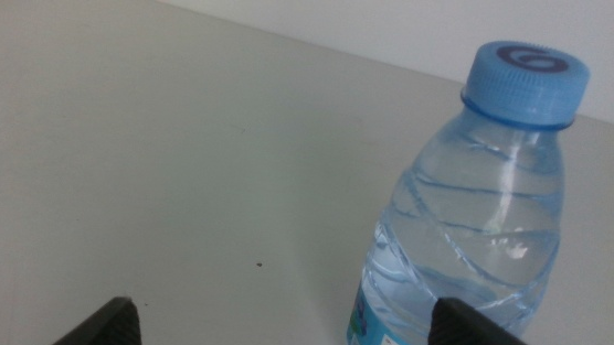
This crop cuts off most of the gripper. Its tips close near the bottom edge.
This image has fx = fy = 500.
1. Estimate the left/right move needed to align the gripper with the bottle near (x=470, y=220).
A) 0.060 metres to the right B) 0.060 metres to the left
A) 0.060 metres to the right
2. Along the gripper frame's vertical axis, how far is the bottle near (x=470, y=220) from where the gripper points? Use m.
0.011 metres up
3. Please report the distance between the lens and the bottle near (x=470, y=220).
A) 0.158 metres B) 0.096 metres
A) 0.158 metres
